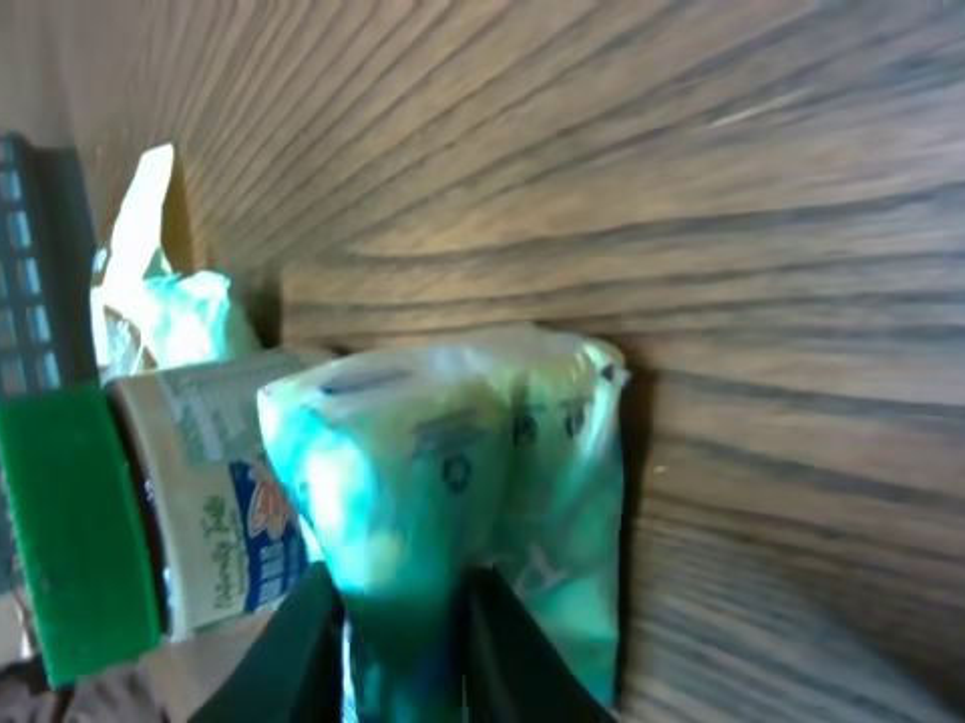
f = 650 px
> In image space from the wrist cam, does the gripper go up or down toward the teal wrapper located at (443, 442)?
up
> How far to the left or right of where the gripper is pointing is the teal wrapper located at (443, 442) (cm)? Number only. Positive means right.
+0.3
